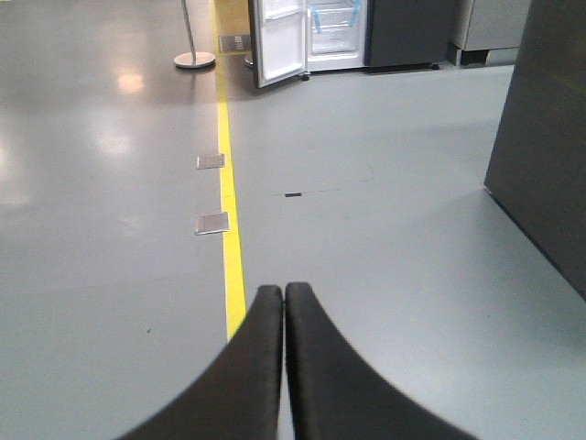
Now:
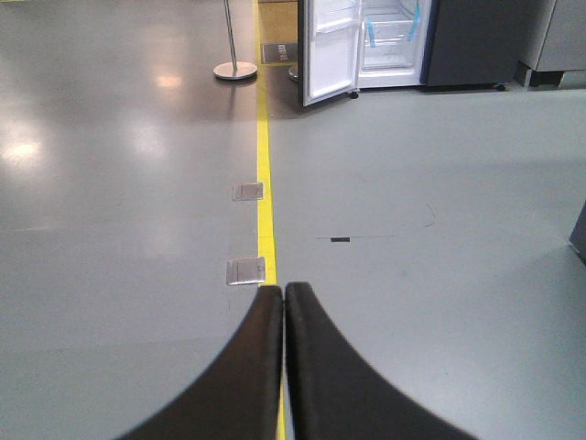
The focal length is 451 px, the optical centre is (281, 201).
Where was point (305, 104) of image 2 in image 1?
[260, 85]
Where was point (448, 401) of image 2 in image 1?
[379, 305]
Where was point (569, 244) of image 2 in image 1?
[483, 187]
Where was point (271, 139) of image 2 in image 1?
[230, 118]
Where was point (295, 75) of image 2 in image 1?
[250, 62]
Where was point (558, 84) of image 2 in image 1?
[485, 62]
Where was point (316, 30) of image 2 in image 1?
[265, 17]
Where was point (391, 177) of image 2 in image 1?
[337, 143]
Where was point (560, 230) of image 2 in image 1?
[477, 177]
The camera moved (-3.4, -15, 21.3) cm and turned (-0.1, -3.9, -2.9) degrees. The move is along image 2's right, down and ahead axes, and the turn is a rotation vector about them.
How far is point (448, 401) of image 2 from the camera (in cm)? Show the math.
Same point in image 1: (379, 305)
Lens distortion: small
With the camera's turn undone = (379, 305) rotated by (0.1, 3.9, 2.9) degrees = (406, 312)
Shift in y = 312 - 401 = -89 px
Pixels from centre = 312 - 201 = 111 px
Depth = (focal length * move down - pixels from centre * move ahead) / shift = (451 * (-15) - 111 * 21.3) / (-89) = (-6765 - 2364.3) / (-89) = -9129.3 / (-89) = 102.6 cm
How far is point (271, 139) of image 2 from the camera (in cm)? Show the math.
Same point in image 1: (230, 118)
Lens distortion: small
With the camera's turn undone = (230, 118) rotated by (0.1, 3.9, 2.9) degrees = (265, 116)
Shift in y = 116 - 139 = -23 px
Pixels from centre = 116 - 201 = -85 px
Depth = (focal length * move down - pixels from centre * move ahead) / shift = (451 * (-15) - (-85) * 21.3) / (-23) = (-6765 - (-1810.5)) / (-23) = -4954.5 / (-23) = 215.4 cm
